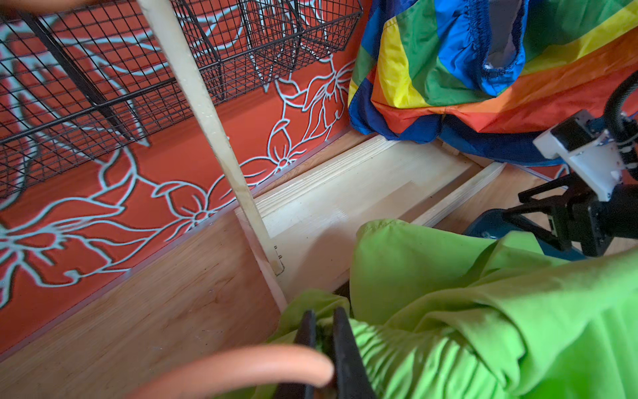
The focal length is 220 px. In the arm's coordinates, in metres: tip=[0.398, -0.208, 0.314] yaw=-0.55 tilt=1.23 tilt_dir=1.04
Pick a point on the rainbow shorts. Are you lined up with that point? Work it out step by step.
Rainbow shorts: pixel (449, 69)
Spot straight below the gripper: (336, 388)
Gap right in the image ~ 0.215 m
Gap up in the image ~ 0.376 m
Image right, in the arm's axes = (cos(yaw), sin(yaw)) = (cos(-0.55), sin(-0.55)) = (0.853, -0.523)
Image up, in the arm's axes = (-sin(yaw), cos(yaw)) = (0.523, 0.853)
Move = gap right * image right + gap up * image up = 0.215 * (0.853, -0.523) + 0.376 * (0.523, 0.853) = (0.380, 0.208) m
Target = tip + move = (0.398, -0.208) + (0.380, 0.208) = (0.778, 0.000) m
Length of the move = sqrt(0.380**2 + 0.208**2) = 0.433 m
Lined up (within 0.02 m)? 0.433 >= 0.02, so no
